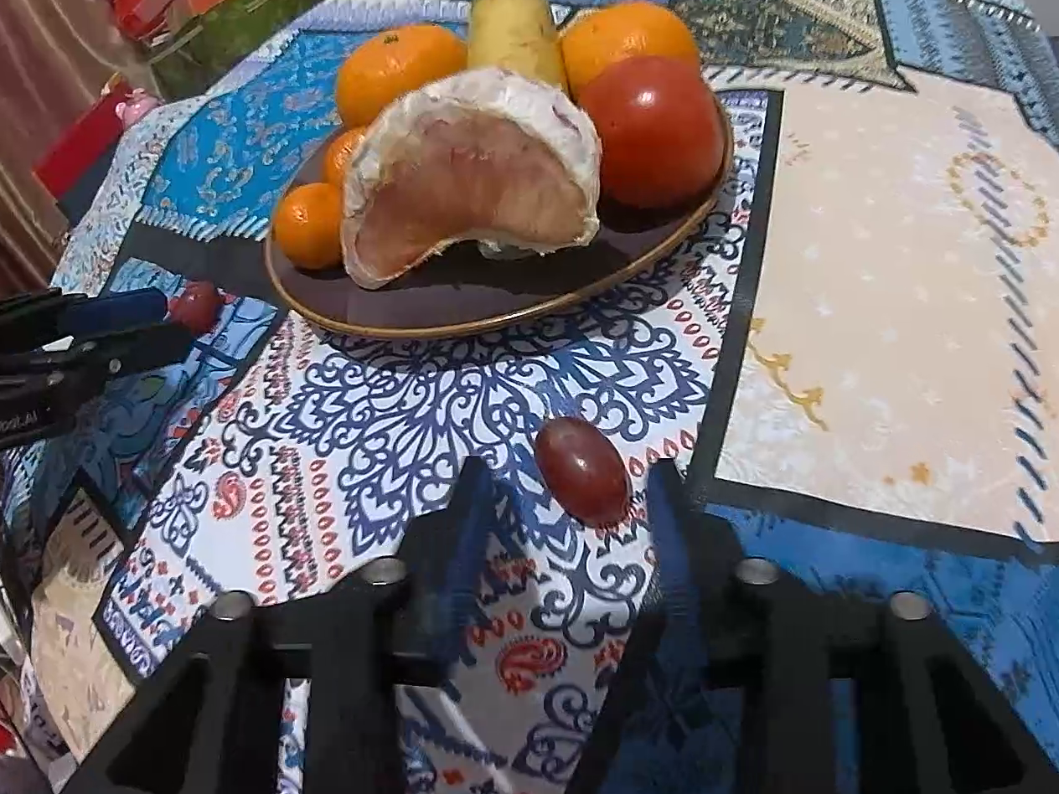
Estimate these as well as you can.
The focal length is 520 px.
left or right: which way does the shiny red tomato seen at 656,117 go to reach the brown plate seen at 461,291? left
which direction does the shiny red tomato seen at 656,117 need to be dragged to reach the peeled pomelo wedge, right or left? left
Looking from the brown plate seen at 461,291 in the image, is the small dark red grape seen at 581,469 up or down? down
